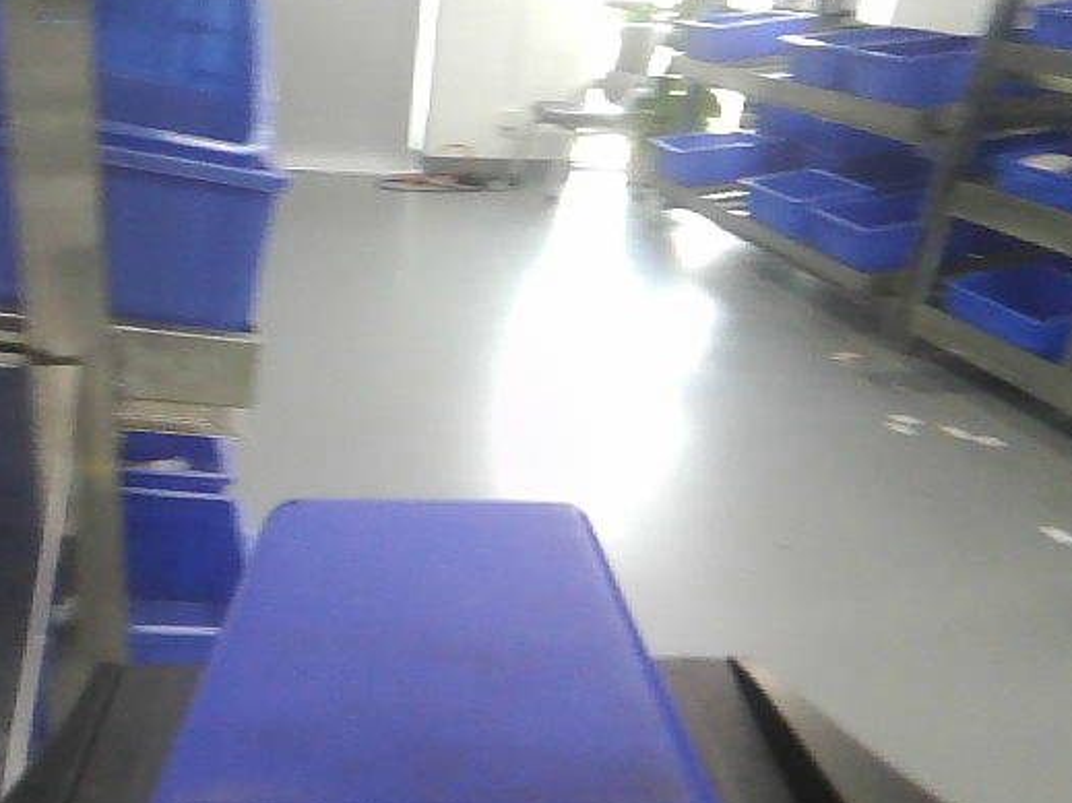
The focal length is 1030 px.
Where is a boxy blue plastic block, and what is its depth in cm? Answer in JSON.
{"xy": [436, 779], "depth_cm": 7.2}
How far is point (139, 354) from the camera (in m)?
0.882
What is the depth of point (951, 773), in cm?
197.1
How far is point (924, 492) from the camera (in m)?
2.953
